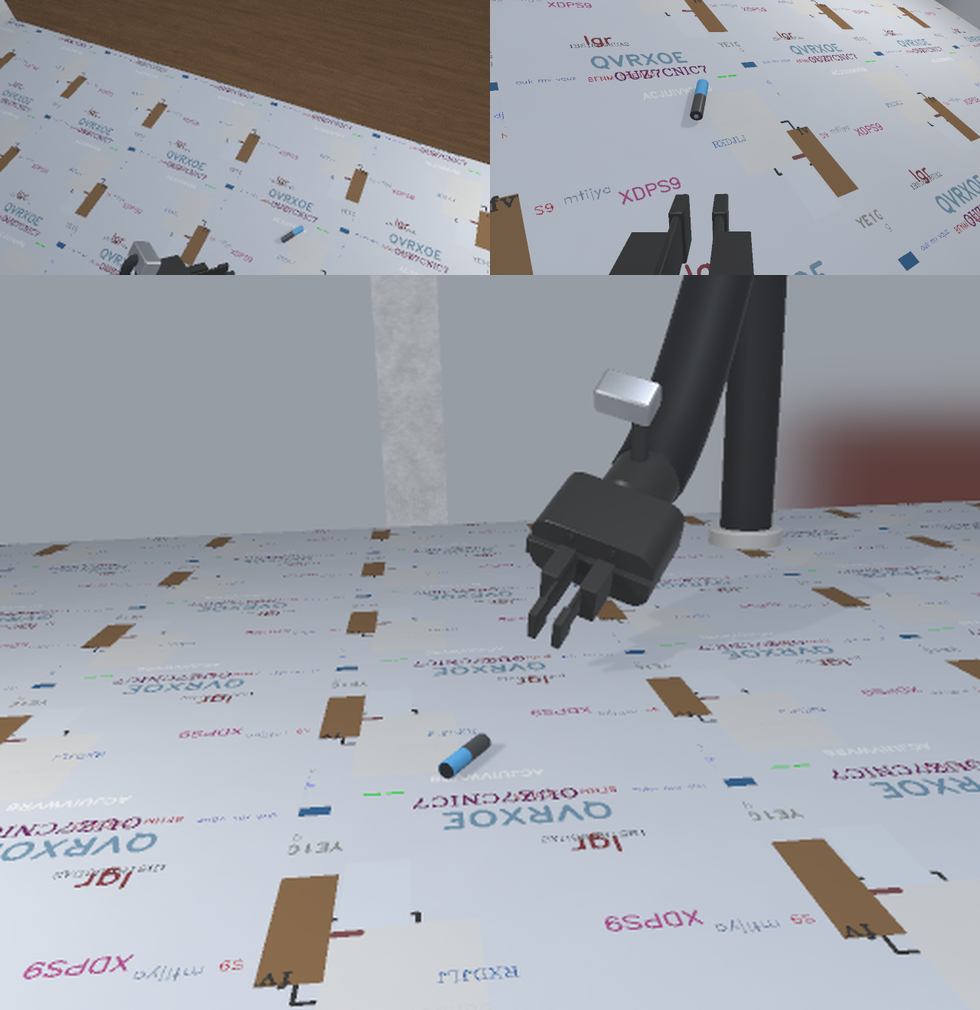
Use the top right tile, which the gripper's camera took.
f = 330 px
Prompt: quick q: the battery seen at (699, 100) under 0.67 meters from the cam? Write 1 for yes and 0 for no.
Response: 1

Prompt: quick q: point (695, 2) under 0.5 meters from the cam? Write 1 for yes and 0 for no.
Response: 1

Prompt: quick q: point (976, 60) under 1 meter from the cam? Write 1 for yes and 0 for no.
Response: 1

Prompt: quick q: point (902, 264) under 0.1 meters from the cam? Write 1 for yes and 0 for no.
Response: 0

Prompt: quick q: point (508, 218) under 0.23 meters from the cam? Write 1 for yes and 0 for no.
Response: 1

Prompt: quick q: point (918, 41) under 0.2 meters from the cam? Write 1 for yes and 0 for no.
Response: 0

